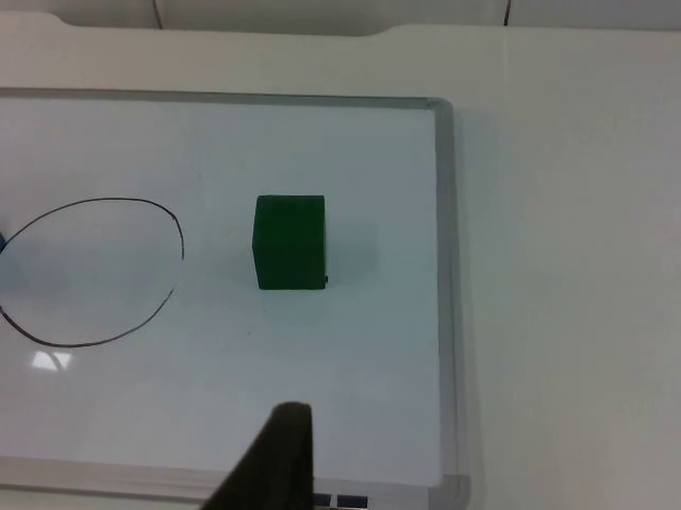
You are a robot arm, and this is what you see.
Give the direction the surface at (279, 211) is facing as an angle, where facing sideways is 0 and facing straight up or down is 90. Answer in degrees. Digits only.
88
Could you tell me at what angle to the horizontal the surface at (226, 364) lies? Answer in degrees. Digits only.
1
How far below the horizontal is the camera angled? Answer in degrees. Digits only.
49
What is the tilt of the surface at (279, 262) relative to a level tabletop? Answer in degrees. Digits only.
88
